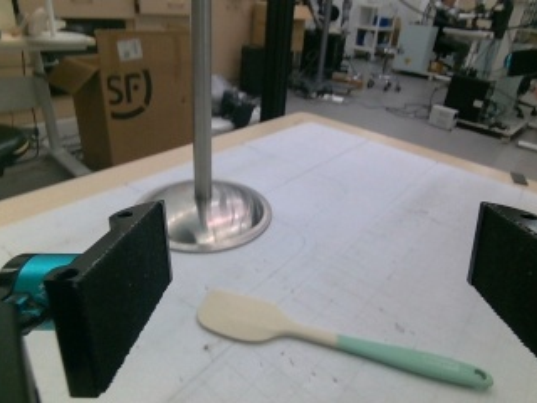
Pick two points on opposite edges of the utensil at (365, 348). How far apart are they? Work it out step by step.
Real size ≈ 21.2 cm
Edge pixels: (201, 307), (492, 380)
Size in pixels = √((492 - 201)² + (380 - 307)²) = 300 px
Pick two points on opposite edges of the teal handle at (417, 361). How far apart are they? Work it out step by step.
Real size ≈ 10.6 cm
Edge pixels: (338, 342), (493, 381)
Size in pixels = √((493 - 338)² + (381 - 342)²) = 160 px
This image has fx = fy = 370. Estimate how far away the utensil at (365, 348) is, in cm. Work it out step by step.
Distance from the camera = focal length · real size / size in pixels = 370 · 21.2 / 300 = 26.1 cm
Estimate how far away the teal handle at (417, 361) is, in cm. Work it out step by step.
Distance from the camera = focal length · real size / size in pixels = 370 · 10.6 / 160 = 24.5 cm
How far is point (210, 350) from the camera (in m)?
0.249
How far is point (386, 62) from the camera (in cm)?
473.7
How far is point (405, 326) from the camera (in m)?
0.284
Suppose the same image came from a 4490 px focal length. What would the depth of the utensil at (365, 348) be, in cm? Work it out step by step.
Distance from the camera = focal length · real size / size in pixels = 4490 · 21.2 / 300 = 317.3 cm
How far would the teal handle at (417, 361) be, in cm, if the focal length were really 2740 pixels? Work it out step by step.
Distance from the camera = focal length · real size / size in pixels = 2740 · 10.6 / 160 = 181.5 cm
